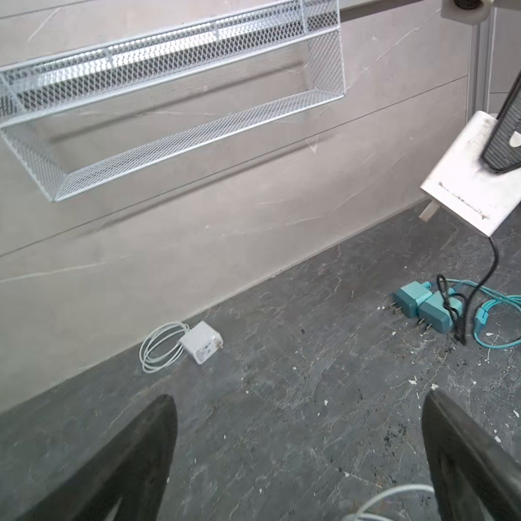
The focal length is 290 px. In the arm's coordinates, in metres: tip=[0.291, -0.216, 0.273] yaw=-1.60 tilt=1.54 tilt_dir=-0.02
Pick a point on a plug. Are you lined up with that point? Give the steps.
Plug: at (469, 194)
Spot straight below the gripper: below the picture
Offset right in the picture: about 0.114 m
Offset up in the picture: about 0.119 m
Picture right, in the arm's axes = (cos(yaw), sin(yaw)) = (cos(-1.60), sin(-1.60)) = (-0.029, -1.000)
Picture up, in the arm's axes = (-sin(yaw), cos(yaw)) = (1.000, -0.029)
Move = offset right * picture right + offset up * picture up = 0.114 * (-0.029, -1.000) + 0.119 * (1.000, -0.029) = (0.116, -0.117) m
Goal = tip + move = (0.291, -0.216) + (0.116, -0.117) = (0.407, -0.333) m
Length of the move = sqrt(0.116^2 + (-0.117)^2) = 0.165 m
Lined up (within 0.02 m)? 0.165 >= 0.02, so no
